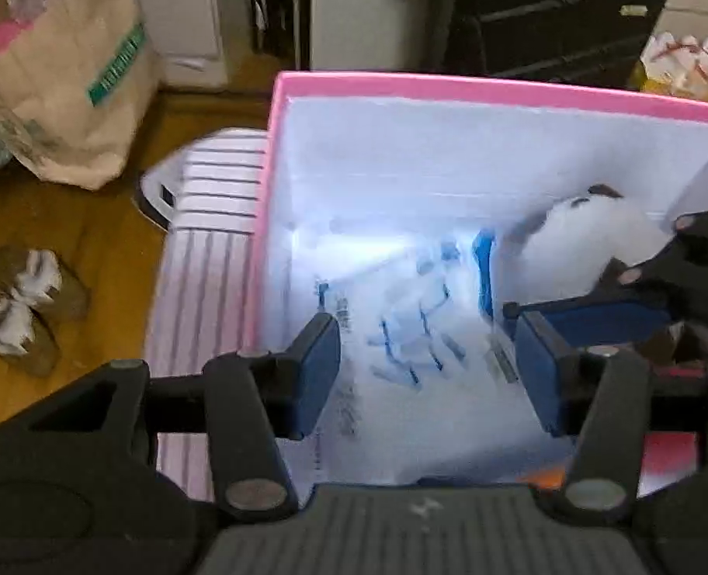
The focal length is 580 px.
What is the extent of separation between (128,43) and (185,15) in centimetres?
24.1

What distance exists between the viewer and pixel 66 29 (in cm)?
68.3

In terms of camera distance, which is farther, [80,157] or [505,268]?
[80,157]

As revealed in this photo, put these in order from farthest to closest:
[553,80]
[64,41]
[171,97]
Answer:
1. [171,97]
2. [553,80]
3. [64,41]

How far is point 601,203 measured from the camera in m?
0.216

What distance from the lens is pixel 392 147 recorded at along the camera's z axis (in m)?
0.224

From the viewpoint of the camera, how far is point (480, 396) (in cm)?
24.5

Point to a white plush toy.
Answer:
(580, 224)

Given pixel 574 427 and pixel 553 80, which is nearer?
pixel 574 427

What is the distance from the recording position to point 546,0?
666 mm

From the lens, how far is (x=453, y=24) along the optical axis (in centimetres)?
71.4

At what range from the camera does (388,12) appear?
3.009 ft

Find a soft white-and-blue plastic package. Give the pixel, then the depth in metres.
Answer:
[416,334], 0.256 metres

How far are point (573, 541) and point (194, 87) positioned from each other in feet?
4.178

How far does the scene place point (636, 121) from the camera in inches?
8.05

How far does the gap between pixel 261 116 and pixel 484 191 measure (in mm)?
1010

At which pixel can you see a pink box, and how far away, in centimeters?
(494, 90), 19.7 centimeters

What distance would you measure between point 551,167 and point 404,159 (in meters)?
0.063

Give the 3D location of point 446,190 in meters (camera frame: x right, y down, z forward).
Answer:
(0.040, -0.042, 0.246)

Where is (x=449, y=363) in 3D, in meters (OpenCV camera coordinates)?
(0.041, 0.034, 0.250)

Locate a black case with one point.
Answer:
(557,16)
